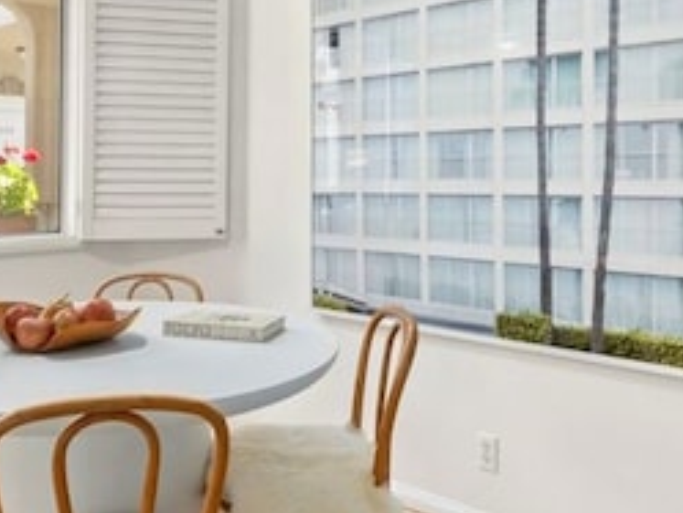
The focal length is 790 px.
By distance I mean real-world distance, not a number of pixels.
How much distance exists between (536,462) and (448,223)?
2.69 feet

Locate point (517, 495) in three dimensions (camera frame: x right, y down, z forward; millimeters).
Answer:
(562, 764, 2725)

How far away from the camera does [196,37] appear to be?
3.37 m

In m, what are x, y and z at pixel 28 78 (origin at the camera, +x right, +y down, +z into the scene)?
(-1.34, -0.77, 3.25)

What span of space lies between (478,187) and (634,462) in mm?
950

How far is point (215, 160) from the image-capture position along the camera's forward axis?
11.3ft

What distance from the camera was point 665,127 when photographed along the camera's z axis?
2279 millimetres

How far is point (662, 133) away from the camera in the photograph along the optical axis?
7.50 ft

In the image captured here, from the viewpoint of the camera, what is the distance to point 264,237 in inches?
135

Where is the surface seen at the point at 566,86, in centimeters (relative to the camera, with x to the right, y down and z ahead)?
(69, -53, 246)

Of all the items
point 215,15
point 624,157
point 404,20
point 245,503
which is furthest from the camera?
point 215,15

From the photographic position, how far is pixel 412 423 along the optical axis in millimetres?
2987

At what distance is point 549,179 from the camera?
2.53m

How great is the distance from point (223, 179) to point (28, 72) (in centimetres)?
95

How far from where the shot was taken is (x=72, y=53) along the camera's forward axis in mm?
3300

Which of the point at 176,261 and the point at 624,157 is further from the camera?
the point at 176,261

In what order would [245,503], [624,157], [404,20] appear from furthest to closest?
[404,20] → [624,157] → [245,503]

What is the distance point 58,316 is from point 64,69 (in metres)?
1.82

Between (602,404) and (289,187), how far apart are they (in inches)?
58.1

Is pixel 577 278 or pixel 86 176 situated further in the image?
pixel 86 176

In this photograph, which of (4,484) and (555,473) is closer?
(4,484)

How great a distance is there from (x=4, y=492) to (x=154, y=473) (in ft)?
2.32

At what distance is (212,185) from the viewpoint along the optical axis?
3451 millimetres
